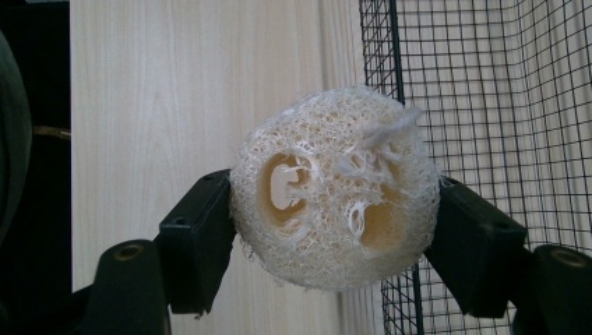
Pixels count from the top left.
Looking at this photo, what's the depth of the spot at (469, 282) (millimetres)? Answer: about 69 millimetres
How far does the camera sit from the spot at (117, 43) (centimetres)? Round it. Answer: about 25 centimetres
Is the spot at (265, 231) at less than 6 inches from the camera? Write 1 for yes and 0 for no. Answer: 1
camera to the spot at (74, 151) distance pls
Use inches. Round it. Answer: about 10 inches
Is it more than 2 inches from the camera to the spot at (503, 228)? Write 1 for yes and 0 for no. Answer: 1
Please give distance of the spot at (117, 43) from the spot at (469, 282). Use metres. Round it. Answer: about 0.29 metres
